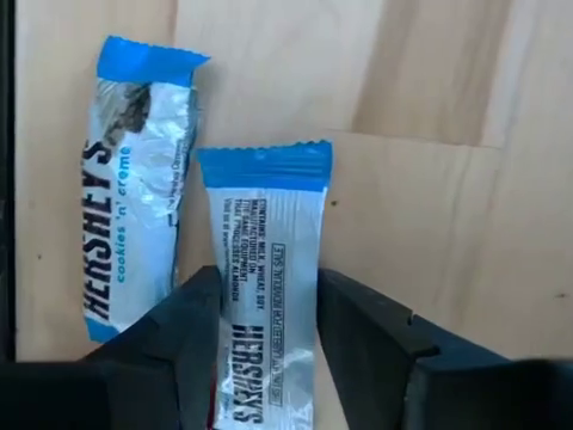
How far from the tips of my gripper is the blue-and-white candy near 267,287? Measured at the fingertips, my distance to the blue-and-white candy near 267,287 is 13 mm.
